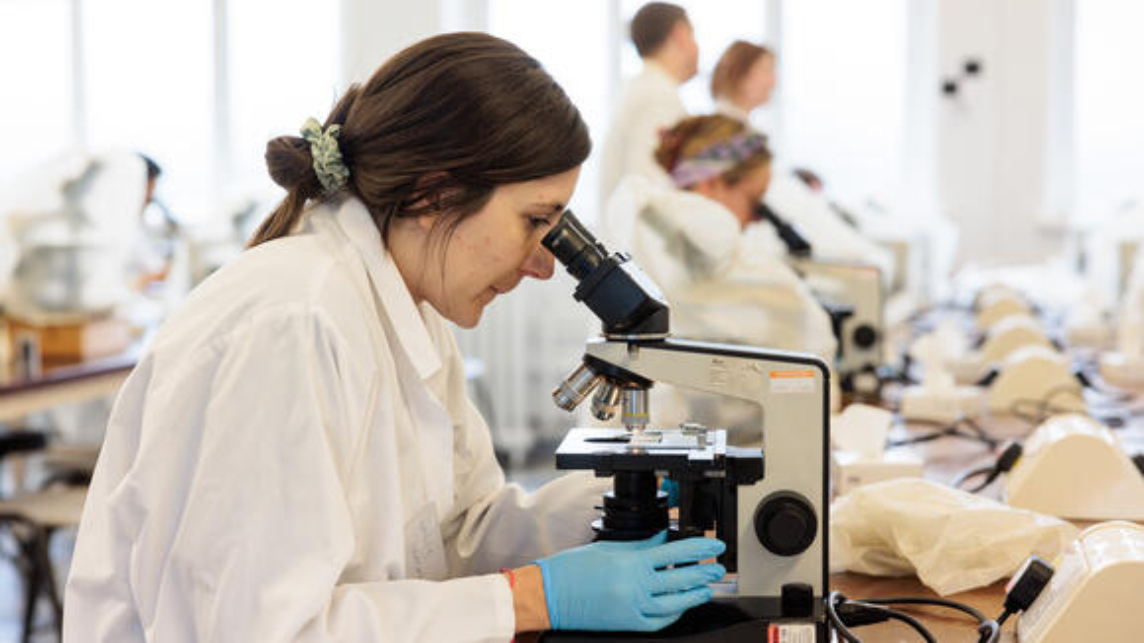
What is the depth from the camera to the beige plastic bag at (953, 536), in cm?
126.6
